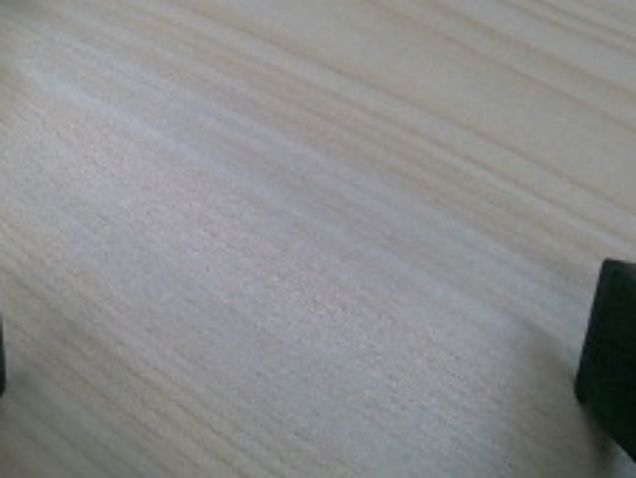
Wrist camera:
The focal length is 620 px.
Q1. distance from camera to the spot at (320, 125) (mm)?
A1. 123 millimeters

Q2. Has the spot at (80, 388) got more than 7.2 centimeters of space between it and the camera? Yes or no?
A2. Yes

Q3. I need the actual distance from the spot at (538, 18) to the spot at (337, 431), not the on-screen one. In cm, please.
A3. 10 centimeters

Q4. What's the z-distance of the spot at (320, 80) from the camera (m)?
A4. 0.13 meters

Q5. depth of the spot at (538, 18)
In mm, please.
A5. 143 millimeters

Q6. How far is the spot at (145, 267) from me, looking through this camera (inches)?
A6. 4 inches

